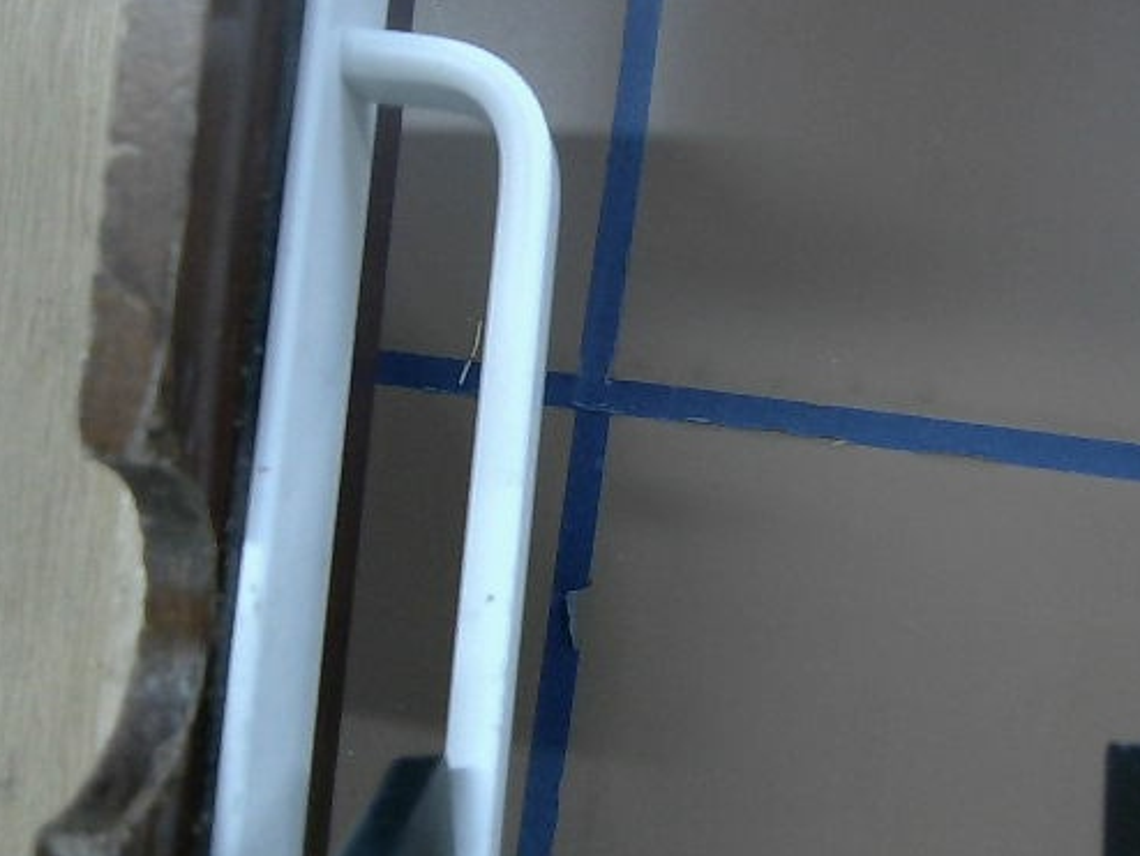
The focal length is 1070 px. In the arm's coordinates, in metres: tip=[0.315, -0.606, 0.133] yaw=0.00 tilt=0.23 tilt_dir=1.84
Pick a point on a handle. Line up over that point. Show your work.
Handle: pixel (356, 68)
Where the gripper would land: (768, 655)
Error right in the image ~ -0.056 m
Error up in the image ~ 0.101 m
Image right, in the arm's axes = (cos(yaw), sin(yaw)) = (cos(0.00), sin(0.00)) = (1.000, 0.000)
Image up, in the arm's axes = (-sin(yaw), cos(yaw)) = (0.000, 1.000)
Move = error right * image right + error up * image up = -0.056 * (1.000, 0.000) + 0.101 * (0.000, 1.000) = (-0.056, 0.101) m
Target = tip + move = (0.315, -0.606) + (-0.056, 0.101) = (0.259, -0.505) m
Distance to move = sqrt((-0.056)**2 + 0.101**2) = 0.115 m
Already lined up (within 0.02 m)? 0.115 >= 0.02, so no
